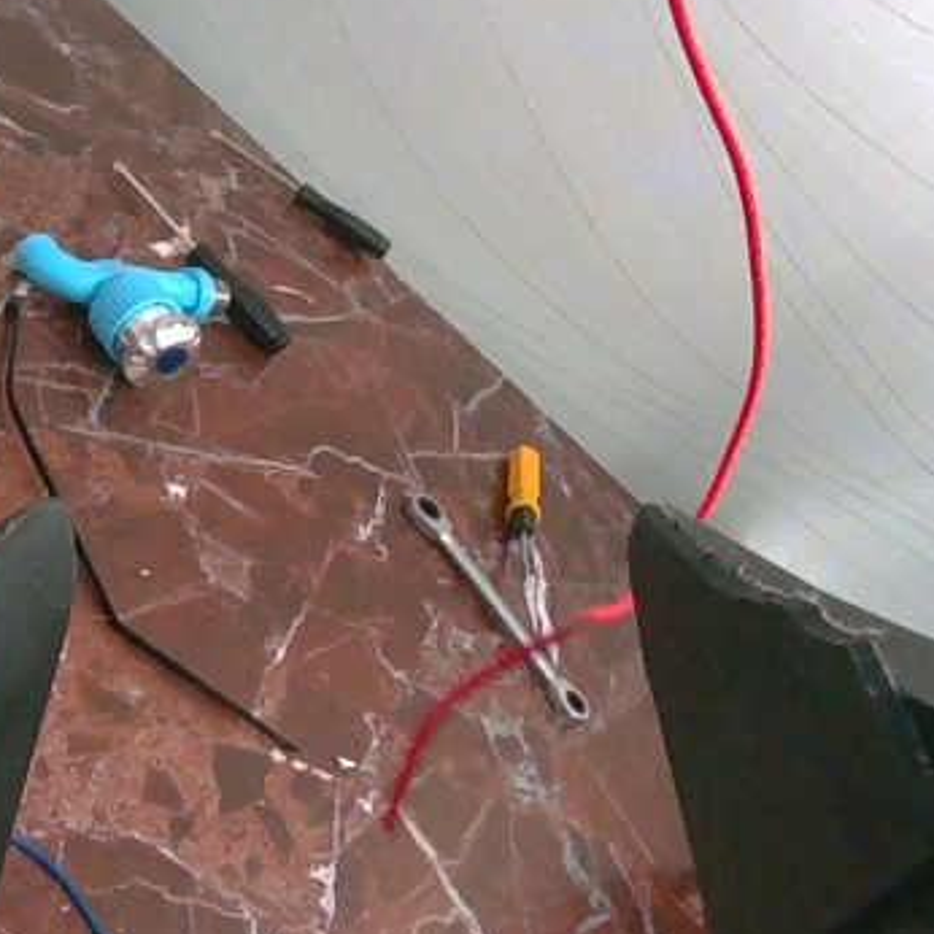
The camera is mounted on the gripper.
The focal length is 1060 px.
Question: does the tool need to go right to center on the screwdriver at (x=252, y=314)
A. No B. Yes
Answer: A

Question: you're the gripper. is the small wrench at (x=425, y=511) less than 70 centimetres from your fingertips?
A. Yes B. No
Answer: A

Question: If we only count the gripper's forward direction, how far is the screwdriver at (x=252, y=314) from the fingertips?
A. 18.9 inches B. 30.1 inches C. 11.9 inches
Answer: C

